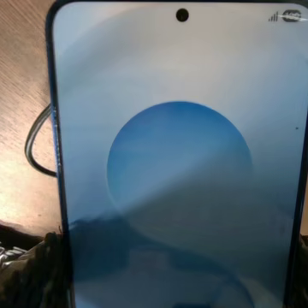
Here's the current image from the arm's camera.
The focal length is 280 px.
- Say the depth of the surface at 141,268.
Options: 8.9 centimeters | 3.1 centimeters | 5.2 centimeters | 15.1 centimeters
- 8.9 centimeters
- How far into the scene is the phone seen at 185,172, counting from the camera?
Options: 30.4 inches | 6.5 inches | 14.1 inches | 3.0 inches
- 3.0 inches
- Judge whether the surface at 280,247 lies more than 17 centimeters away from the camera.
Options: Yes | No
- No
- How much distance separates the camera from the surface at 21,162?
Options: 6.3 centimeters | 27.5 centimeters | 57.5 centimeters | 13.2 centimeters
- 27.5 centimeters
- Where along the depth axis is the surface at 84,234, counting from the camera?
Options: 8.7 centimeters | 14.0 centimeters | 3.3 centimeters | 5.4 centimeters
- 8.7 centimeters
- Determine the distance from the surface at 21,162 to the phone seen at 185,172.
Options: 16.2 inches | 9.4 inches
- 9.4 inches
